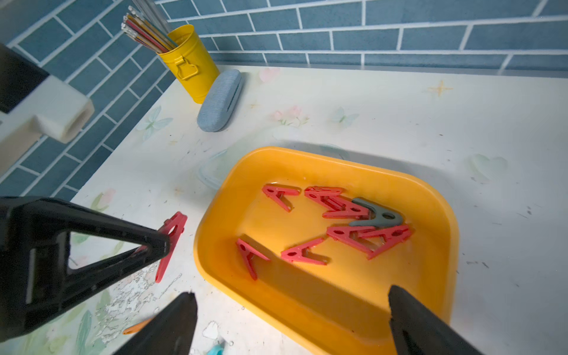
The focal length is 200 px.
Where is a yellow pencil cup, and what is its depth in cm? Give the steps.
Location: (188, 61)
Edge pixels: (175, 76), (207, 51)
Size in the image = sqrt((207 - 175)^2 + (76 - 51)^2) = 41 px
True size ≈ 8.4 cm
Distance = focal length * true size / size in the image = 200 * 8.4 / 41 = 41.0 cm
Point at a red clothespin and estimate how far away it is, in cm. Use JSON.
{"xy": [247, 250], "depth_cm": 26.7}
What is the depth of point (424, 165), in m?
0.266
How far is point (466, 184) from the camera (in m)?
0.241
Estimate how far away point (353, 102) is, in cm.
35.2
